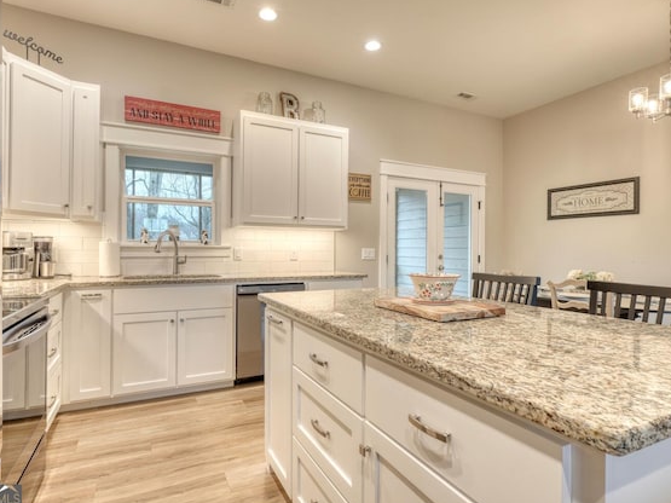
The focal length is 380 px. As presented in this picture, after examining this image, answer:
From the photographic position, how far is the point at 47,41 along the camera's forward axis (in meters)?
2.87

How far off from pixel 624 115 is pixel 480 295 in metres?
2.90

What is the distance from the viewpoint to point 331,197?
12.0ft

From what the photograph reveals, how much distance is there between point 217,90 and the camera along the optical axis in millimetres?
3448

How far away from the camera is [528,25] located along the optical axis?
9.78ft

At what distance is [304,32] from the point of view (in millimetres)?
3084

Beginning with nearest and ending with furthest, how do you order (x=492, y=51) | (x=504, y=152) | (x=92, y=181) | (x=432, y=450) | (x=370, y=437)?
(x=432, y=450), (x=370, y=437), (x=92, y=181), (x=492, y=51), (x=504, y=152)

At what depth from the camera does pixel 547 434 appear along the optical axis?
591mm

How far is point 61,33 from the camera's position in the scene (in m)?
2.91

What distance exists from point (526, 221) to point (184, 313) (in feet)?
13.4

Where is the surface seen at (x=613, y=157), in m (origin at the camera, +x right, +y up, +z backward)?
(2.79, 0.94, -3.87)

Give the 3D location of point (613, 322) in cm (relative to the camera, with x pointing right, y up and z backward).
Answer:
(92, -23, -128)

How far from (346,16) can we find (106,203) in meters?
2.36

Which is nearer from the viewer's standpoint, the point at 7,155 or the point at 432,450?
the point at 432,450

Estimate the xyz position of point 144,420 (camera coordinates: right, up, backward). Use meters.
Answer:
(-1.26, -1.11, -2.51)

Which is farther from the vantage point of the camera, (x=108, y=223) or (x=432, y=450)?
(x=108, y=223)

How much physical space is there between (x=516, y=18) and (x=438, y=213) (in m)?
2.19

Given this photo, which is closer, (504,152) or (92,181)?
(92,181)

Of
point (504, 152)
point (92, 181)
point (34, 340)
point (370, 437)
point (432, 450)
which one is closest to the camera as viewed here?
point (432, 450)

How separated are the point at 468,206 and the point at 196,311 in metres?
3.54

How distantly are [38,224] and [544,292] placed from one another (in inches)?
156

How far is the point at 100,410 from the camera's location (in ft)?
8.65

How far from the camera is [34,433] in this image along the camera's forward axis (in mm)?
1633
